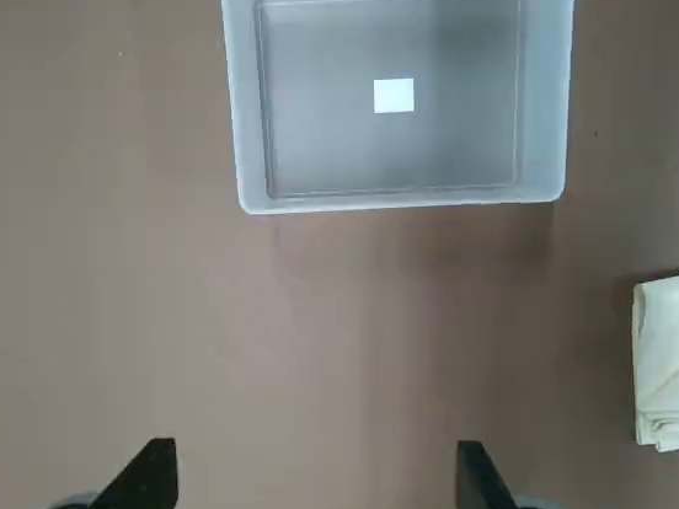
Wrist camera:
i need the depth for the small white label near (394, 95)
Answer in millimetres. 545 mm.
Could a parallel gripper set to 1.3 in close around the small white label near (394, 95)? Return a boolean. False
